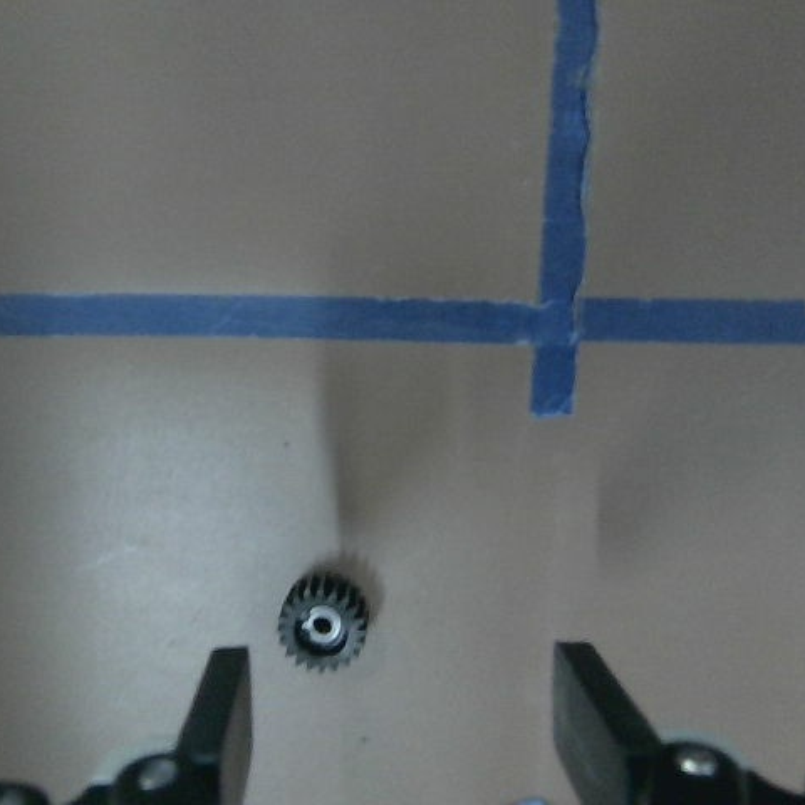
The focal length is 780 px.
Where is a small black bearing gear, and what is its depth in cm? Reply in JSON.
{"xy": [326, 611], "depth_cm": 19.1}
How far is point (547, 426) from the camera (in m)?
0.18
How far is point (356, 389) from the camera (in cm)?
18.6
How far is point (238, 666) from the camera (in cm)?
14.4
